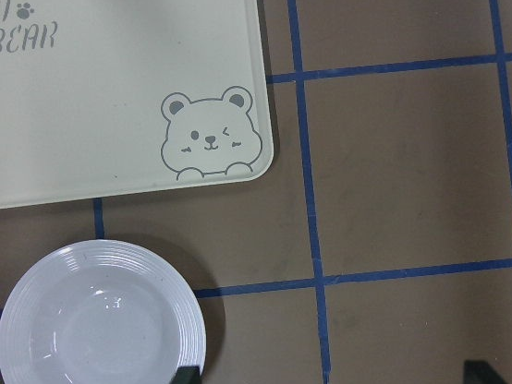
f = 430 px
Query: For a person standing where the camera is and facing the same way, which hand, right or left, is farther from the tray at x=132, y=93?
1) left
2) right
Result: 2) right
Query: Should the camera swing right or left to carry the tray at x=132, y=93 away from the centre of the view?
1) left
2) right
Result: 2) right
